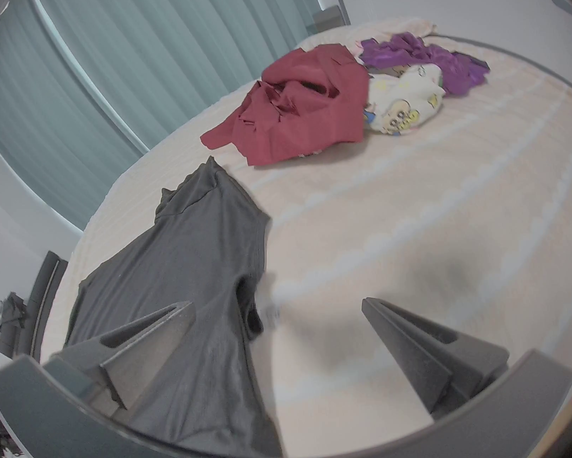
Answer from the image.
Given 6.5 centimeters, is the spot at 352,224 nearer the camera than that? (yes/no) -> No
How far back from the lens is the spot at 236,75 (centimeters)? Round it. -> The depth is 105 centimeters.
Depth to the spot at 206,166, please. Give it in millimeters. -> Approximately 281 millimeters.
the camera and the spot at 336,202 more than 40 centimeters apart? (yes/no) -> No
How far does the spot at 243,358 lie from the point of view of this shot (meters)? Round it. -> The depth is 0.13 meters.
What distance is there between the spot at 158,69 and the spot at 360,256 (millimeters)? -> Around 1633 millimeters, point to point.
